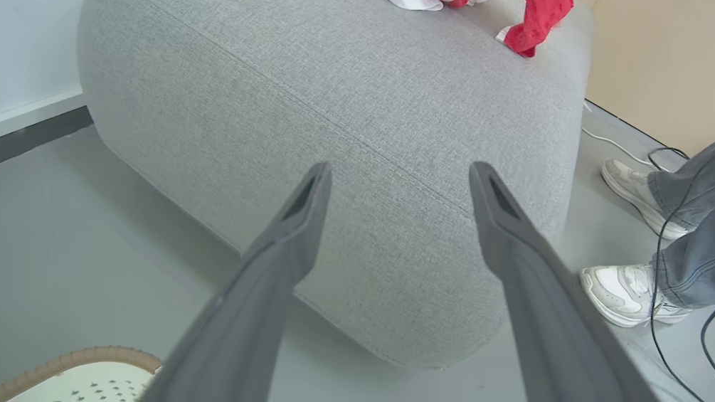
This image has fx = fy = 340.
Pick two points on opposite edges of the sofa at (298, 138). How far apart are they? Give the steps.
Real size: about 54.1 cm
Opposite edges: (88, 107), (572, 179)
Size in the image = sqrt((572 - 88)^2 + (179 - 107)^2) = 489 px
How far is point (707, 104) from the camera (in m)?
1.246
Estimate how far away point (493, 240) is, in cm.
9.3
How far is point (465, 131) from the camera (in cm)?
31.0
